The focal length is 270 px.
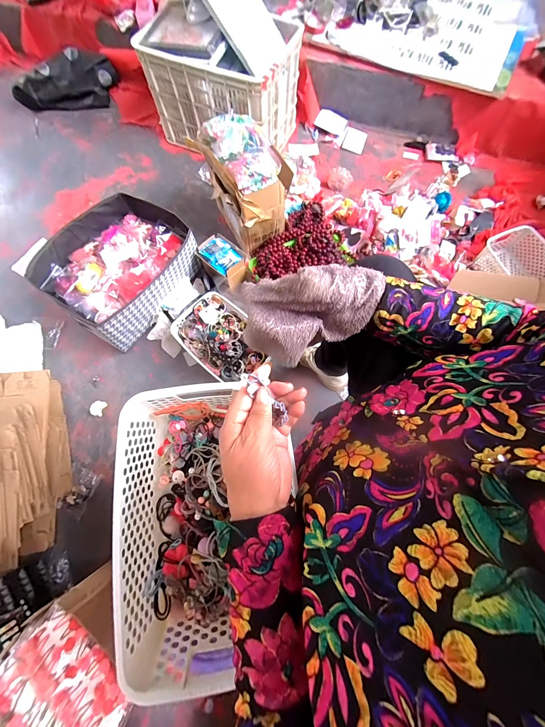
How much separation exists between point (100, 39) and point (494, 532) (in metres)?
2.16

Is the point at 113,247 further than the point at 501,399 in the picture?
Yes

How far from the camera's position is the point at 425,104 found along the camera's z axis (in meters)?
1.10

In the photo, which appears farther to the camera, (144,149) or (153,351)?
(144,149)

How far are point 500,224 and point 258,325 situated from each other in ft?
3.93

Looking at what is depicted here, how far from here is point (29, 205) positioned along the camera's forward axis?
3.671ft

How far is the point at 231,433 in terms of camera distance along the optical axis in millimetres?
246

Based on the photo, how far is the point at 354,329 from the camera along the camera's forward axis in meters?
0.35

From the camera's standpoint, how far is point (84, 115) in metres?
1.31

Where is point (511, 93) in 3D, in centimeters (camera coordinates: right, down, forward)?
(87.8, -99.2, 99.3)

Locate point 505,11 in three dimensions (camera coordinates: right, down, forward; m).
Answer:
(0.987, -1.488, 1.142)

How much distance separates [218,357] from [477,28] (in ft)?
5.80

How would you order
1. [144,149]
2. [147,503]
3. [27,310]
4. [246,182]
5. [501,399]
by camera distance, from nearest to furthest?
[501,399] → [147,503] → [246,182] → [27,310] → [144,149]

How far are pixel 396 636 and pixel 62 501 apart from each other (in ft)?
2.95

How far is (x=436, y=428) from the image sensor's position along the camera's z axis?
20.9cm

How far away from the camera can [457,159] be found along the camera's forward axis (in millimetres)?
1137

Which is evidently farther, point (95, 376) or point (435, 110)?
point (435, 110)

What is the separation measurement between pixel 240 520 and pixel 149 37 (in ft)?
4.95

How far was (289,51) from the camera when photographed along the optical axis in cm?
97.5

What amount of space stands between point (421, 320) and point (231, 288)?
0.69m

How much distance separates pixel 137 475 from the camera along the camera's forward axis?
0.33 meters

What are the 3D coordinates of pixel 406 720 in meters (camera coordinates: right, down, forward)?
(0.061, 0.162, 0.122)

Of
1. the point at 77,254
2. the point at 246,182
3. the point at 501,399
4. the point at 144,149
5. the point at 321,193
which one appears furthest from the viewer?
the point at 144,149
